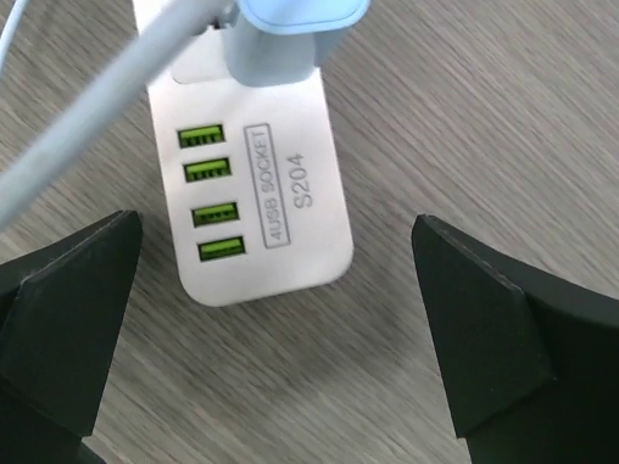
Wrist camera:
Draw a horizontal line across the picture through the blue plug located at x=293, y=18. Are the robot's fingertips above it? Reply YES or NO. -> NO
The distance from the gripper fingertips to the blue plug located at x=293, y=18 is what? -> roughly 74 mm
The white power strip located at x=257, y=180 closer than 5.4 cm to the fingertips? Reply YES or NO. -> YES
